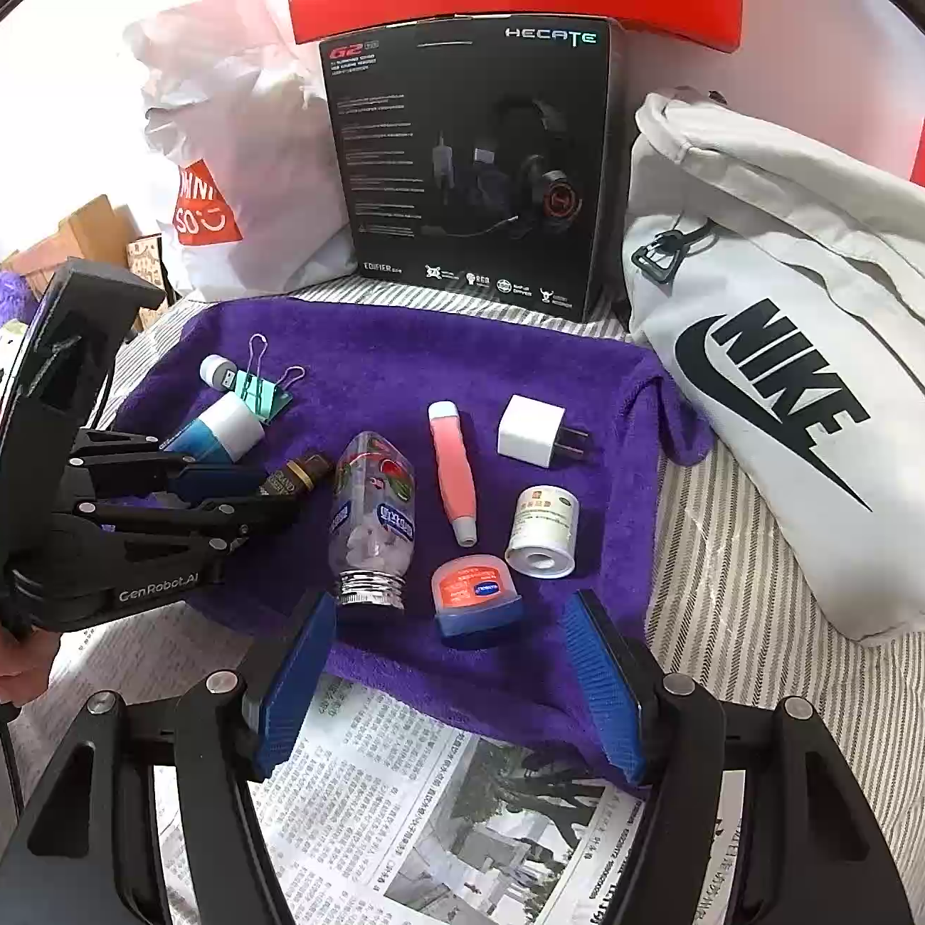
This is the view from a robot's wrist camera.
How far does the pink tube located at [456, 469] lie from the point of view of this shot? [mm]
213

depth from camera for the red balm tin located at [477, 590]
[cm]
16.8

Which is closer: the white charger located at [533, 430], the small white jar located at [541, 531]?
small white jar

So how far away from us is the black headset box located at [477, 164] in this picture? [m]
0.239

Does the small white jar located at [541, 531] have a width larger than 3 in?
no

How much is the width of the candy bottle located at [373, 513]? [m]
0.036

